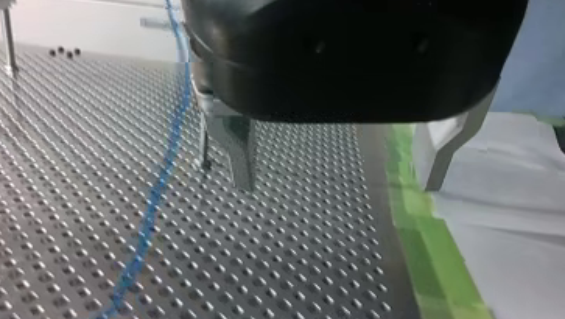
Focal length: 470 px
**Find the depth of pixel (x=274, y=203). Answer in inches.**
About 17.4 inches.

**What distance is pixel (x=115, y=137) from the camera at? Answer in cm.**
It's about 53.8 centimetres away.

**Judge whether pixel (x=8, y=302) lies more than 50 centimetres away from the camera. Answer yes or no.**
no

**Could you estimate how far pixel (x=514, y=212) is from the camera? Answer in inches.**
Somewhere near 19.1 inches.

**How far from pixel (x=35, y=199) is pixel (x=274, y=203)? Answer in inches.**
About 8.0 inches apart.

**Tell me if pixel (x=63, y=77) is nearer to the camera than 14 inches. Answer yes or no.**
no

